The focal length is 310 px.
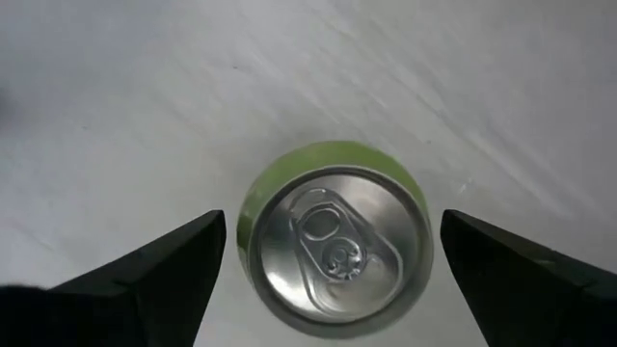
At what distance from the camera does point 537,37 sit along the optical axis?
0.671 ft

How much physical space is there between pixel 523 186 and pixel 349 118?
133 mm

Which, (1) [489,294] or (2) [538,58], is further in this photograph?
(2) [538,58]

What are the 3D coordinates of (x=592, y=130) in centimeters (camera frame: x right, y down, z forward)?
(19.6, -3.0, 21.4)

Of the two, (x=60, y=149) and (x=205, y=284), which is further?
(x=60, y=149)

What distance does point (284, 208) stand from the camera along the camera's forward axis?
0.09 metres

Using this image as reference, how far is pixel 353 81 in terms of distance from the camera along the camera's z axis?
0.21m

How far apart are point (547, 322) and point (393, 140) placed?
6.07 inches

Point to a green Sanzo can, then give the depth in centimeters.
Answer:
(332, 240), 9.4 centimeters

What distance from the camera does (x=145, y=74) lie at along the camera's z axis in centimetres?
20.2

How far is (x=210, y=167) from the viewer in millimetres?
212

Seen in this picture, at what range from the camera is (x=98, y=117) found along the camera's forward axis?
0.21 meters

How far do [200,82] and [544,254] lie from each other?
0.20 m

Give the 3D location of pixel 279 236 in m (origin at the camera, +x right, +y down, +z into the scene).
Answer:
(-0.009, 0.019, 0.094)

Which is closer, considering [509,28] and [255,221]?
[255,221]

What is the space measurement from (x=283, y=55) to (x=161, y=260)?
167mm

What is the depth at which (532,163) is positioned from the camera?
0.711 feet

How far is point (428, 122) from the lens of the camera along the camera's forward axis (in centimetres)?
21.1
